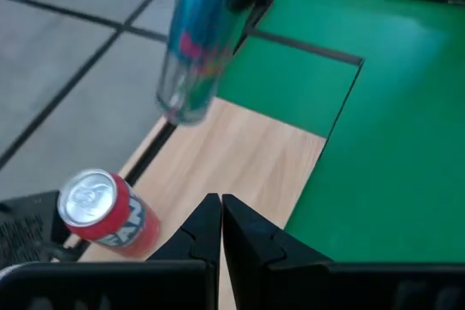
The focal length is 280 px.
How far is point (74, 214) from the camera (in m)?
0.244
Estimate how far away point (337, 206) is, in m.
0.369
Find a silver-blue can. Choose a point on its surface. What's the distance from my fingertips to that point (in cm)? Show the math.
Where the fingertips would meet: at (219, 206), depth ≈ 11.0 cm
Silver-blue can: at (201, 37), depth ≈ 18.3 cm
Forward = object depth - fingertip depth = 18.3 - 11.0 = 7.3 cm
Right of the fingertips ≈ -0.5 cm
Down from the fingertips ≈ -9.8 cm
Straight-line distance = sqrt(forward^2 + right^2 + down^2) = sqrt(7.3^2 + (-0.5)^2 + (-9.8)^2) = 12.2 cm
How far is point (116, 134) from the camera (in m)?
1.550
